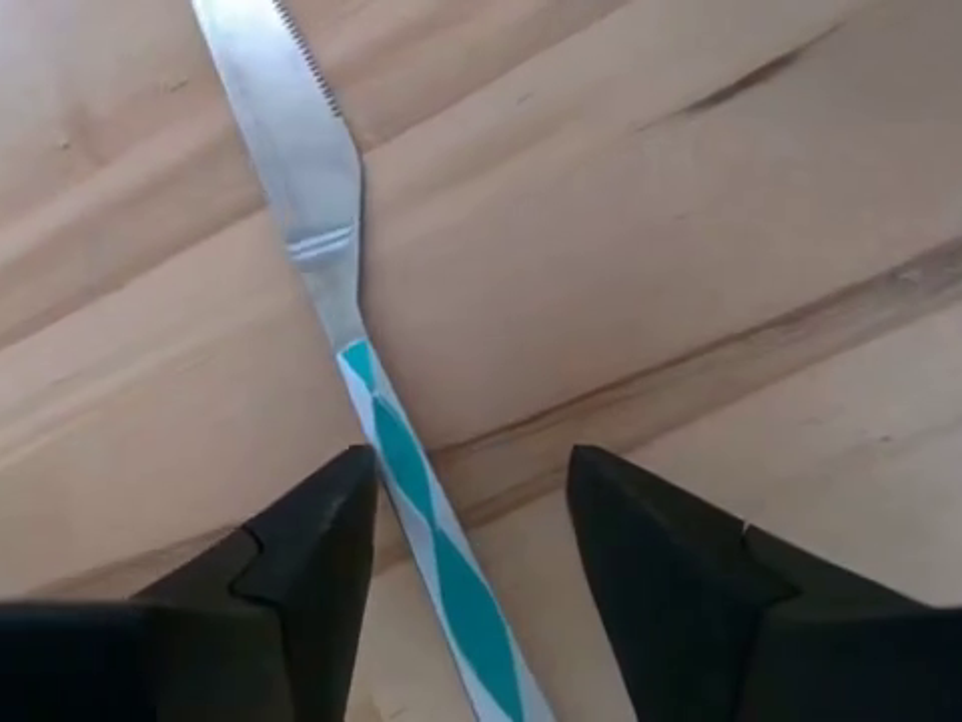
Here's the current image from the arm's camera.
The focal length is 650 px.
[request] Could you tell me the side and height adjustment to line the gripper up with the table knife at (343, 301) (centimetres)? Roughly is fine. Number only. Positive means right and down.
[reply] (-2, -3)
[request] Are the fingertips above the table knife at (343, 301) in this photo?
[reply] no
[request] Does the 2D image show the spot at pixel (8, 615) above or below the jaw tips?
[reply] below
